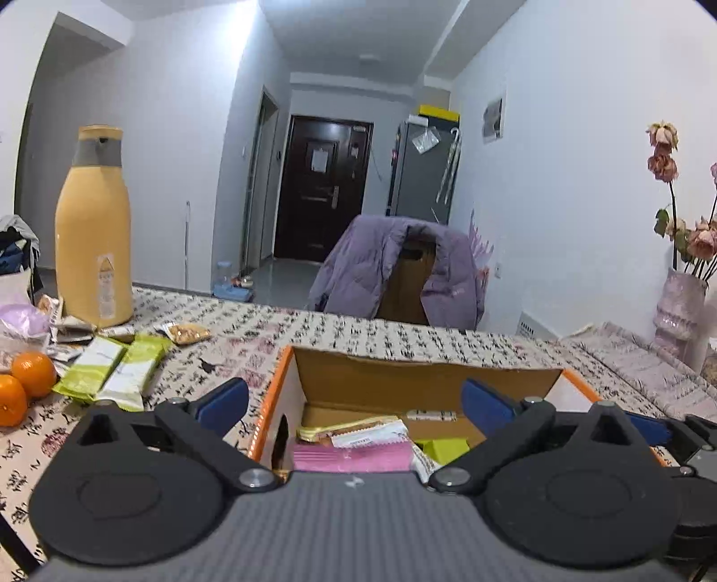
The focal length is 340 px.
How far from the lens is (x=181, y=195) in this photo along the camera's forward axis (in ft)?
7.865

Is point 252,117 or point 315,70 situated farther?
point 315,70

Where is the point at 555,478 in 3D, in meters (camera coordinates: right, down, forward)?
(0.040, 0.036, 0.051)

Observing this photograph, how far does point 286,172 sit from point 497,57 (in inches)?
129.82

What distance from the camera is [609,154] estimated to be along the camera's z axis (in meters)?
0.893

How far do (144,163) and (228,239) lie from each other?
1088mm

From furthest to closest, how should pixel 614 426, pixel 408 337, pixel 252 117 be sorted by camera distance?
pixel 252 117 → pixel 408 337 → pixel 614 426

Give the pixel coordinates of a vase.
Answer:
(681, 314)

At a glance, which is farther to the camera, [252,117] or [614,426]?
[252,117]

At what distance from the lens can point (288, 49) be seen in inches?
121.35

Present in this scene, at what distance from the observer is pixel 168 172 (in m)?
2.329

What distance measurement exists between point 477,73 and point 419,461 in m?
3.093

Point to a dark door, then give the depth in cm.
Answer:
(325,188), 452.7 cm

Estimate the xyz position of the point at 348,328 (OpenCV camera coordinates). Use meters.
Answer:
(-0.013, 0.052, 0.589)

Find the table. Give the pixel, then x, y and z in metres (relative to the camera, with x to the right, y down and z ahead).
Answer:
[359,331], at (0.006, 0.057, 0.577)

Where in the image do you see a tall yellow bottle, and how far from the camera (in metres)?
[93,233], 0.366 metres

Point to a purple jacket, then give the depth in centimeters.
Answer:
[395, 269], 118.5 centimeters

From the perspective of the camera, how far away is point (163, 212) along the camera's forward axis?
242.1 centimetres

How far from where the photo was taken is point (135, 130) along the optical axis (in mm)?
2189

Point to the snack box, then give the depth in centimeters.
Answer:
(448,374), 34.0 centimeters

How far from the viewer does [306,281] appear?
3776mm

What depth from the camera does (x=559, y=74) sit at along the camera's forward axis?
1136 mm

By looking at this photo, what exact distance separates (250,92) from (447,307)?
2737 millimetres
